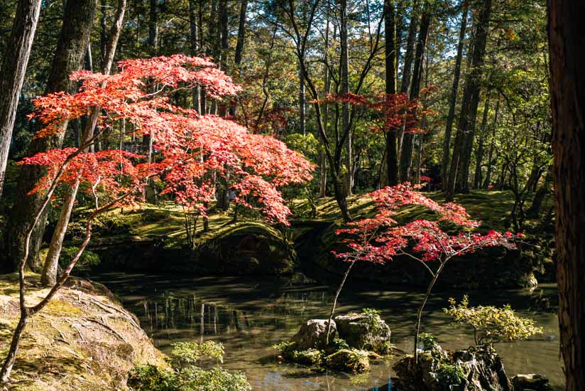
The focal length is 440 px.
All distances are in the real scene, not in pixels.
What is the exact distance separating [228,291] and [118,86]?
374 inches

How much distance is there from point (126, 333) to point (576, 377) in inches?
264

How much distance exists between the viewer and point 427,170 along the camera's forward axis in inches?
1324

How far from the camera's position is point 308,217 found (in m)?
21.4

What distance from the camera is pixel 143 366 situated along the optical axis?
6.30 meters

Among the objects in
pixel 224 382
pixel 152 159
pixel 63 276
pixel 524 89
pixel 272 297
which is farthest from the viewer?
pixel 152 159

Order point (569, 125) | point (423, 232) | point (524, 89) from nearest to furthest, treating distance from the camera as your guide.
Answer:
point (569, 125), point (423, 232), point (524, 89)

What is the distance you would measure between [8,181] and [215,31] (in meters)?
11.7

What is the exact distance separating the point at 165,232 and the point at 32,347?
1251 cm

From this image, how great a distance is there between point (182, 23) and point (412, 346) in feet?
73.9

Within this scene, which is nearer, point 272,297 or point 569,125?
point 569,125

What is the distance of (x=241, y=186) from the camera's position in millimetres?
7980

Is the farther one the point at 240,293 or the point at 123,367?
the point at 240,293

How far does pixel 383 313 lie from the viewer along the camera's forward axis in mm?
11383

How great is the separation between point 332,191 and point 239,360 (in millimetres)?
22733

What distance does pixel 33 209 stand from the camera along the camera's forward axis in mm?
7766

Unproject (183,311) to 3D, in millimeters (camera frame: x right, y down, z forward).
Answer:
(-2859, 3045, 11500)

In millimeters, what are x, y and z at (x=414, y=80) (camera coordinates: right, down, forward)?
(4836, -4528, 17312)

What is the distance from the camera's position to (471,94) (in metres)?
18.0

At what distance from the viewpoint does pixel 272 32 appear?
109 ft

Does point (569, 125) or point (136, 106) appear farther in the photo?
point (136, 106)

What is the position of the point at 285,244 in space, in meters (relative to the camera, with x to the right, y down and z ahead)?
(-0.27, 1.96, 17.44)

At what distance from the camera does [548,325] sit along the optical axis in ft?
33.4
